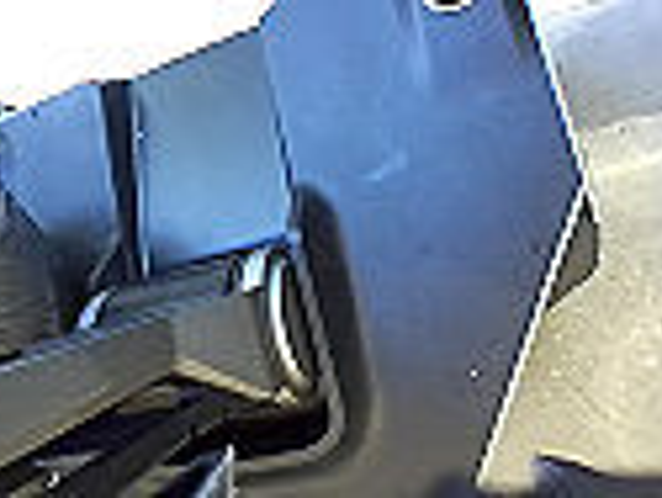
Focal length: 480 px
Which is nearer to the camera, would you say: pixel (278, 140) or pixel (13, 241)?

pixel (13, 241)

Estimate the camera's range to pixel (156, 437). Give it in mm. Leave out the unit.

250

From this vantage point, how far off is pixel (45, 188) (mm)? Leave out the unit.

539

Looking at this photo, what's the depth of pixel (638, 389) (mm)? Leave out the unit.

628

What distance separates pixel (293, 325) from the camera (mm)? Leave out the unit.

360

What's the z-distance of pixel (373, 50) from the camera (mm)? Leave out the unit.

428

